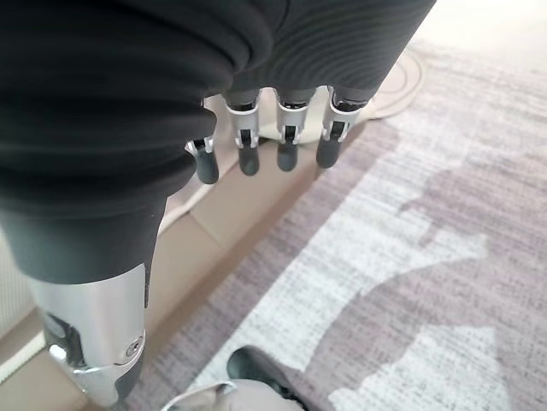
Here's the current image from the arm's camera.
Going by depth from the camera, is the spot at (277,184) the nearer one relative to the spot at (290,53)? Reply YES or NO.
NO
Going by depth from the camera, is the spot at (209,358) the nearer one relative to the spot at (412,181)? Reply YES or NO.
YES
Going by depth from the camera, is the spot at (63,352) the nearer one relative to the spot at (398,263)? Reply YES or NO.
YES
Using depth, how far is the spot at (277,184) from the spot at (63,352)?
0.379 m
